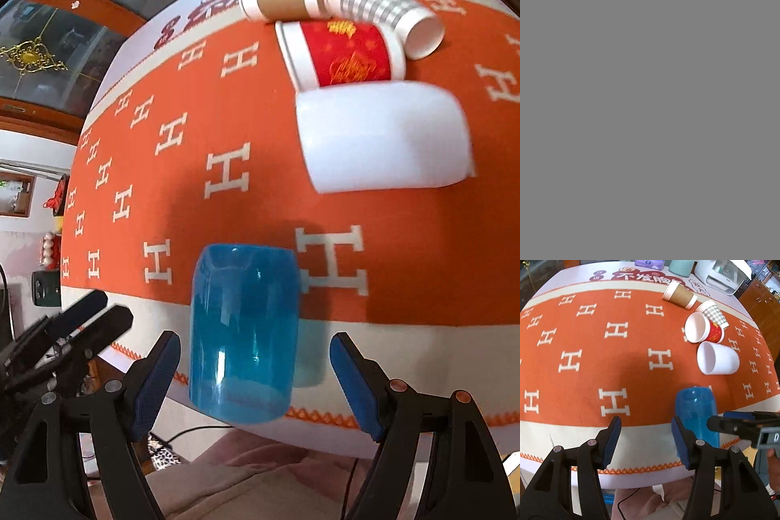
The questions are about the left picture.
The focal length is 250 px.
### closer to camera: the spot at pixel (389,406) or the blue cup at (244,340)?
spot at pixel (389,406)

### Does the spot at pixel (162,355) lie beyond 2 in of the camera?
yes

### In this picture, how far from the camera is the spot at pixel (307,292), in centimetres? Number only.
16.6

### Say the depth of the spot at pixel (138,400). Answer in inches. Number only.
2.6

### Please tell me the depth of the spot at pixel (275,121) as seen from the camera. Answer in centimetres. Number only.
18.5

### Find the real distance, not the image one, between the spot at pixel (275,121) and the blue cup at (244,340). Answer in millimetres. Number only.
172

